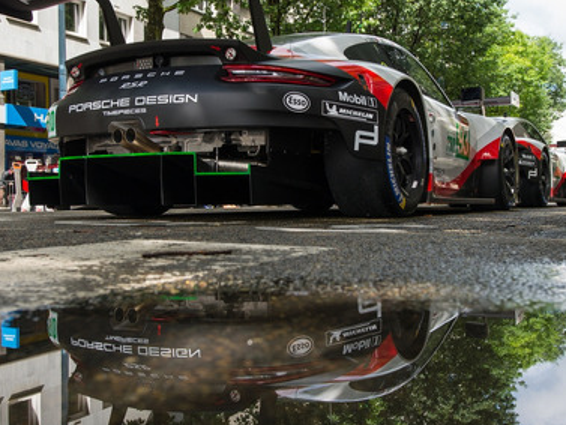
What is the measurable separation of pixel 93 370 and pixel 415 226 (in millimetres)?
3434

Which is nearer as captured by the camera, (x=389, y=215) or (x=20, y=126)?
(x=389, y=215)

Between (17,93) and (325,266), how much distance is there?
83.0 feet

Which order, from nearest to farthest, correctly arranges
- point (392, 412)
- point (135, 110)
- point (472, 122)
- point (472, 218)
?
point (392, 412)
point (135, 110)
point (472, 218)
point (472, 122)

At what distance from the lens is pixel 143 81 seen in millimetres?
5048

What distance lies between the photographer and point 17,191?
20.5 m

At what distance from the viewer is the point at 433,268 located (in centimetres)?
238

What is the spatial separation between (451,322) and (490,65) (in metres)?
27.8

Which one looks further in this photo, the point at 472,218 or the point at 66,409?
the point at 472,218

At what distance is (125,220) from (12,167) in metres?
18.7

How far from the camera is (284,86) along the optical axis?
4.84m

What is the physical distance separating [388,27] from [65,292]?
24.2m

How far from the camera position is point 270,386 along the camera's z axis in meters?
1.08

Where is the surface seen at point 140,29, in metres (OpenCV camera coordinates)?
(-5.74, -7.39, 30.49)

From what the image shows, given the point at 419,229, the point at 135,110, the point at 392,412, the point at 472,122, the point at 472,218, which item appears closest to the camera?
the point at 392,412

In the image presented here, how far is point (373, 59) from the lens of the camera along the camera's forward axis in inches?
232

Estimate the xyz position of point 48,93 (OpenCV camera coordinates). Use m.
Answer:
(-8.36, -4.25, 27.17)

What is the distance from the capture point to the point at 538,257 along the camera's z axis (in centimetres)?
268

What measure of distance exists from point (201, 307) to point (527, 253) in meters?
1.58

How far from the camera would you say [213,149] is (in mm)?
4944

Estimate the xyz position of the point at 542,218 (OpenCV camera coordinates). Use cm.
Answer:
(199, 5, 575)

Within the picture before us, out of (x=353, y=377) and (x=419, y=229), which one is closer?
(x=353, y=377)

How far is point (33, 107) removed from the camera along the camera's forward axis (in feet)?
85.7
